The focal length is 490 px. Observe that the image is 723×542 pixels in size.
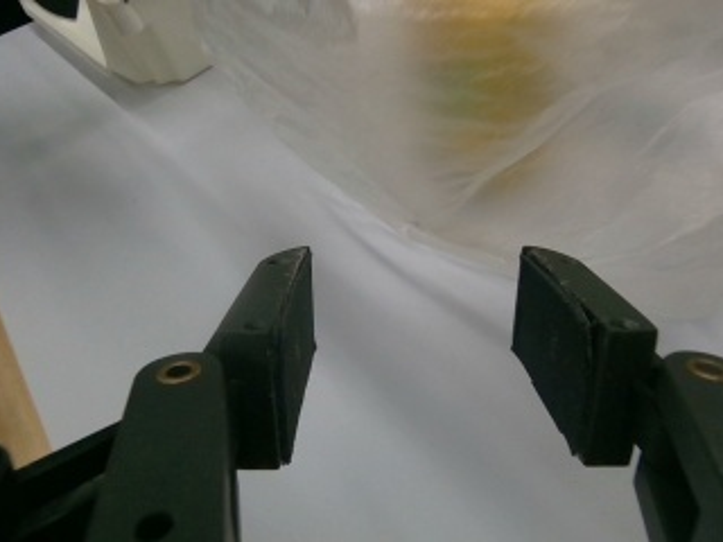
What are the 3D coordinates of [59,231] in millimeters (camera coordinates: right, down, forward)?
(-206, -27, 345)

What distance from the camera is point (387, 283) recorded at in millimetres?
261

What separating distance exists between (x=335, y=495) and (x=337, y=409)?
1.45 inches

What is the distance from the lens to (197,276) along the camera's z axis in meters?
0.293

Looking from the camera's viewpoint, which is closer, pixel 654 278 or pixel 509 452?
pixel 509 452

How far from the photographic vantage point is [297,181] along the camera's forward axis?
1.061 ft

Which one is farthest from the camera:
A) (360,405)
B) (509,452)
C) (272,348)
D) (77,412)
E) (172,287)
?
(172,287)

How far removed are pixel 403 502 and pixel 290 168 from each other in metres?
0.222

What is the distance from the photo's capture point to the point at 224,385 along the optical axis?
0.226 feet

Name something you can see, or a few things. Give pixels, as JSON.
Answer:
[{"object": "bag", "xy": [608, 125]}]

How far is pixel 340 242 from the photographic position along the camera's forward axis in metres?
0.285

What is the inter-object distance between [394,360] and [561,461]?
0.084 meters

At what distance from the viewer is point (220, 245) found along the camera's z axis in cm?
30.4

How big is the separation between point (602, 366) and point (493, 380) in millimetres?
152

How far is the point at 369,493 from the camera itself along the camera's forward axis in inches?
7.89

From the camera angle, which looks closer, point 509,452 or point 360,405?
point 509,452

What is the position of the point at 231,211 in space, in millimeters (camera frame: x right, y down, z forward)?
(-83, -39, 320)

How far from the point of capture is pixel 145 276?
0.303m
